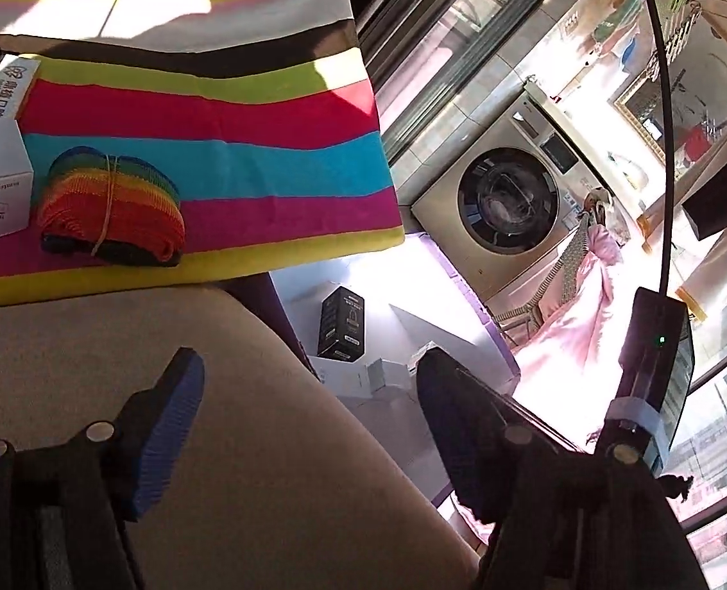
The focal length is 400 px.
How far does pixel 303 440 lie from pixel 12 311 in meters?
0.15

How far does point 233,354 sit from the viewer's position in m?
0.19

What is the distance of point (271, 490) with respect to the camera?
5.94 inches

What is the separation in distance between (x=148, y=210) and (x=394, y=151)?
1.64 metres

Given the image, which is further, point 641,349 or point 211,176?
point 211,176

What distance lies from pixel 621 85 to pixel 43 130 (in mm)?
2471

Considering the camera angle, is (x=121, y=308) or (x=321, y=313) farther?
(x=321, y=313)

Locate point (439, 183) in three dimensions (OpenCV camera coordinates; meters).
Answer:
(0.371, -0.519, 1.814)

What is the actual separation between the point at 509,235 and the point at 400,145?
2.072ft

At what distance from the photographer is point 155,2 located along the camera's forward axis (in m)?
0.32

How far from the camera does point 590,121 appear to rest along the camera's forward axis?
1772 mm

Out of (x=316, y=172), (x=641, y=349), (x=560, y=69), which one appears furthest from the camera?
(x=560, y=69)

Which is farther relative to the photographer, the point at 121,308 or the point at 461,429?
the point at 121,308

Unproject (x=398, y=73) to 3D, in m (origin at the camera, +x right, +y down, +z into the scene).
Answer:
(0.154, -0.836, 1.345)

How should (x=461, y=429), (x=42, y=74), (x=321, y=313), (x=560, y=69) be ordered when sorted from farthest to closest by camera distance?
(x=560, y=69), (x=321, y=313), (x=42, y=74), (x=461, y=429)

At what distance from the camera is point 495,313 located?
71.79 inches

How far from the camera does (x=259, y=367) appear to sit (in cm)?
20.0

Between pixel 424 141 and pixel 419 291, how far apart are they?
4.188ft

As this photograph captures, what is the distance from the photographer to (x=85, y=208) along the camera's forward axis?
14.3cm

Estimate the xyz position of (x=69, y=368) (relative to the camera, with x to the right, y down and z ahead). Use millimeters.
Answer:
(-121, 35, 131)

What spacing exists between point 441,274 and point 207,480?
433 millimetres

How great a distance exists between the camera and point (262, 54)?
0.37 meters

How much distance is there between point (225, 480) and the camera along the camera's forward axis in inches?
5.63
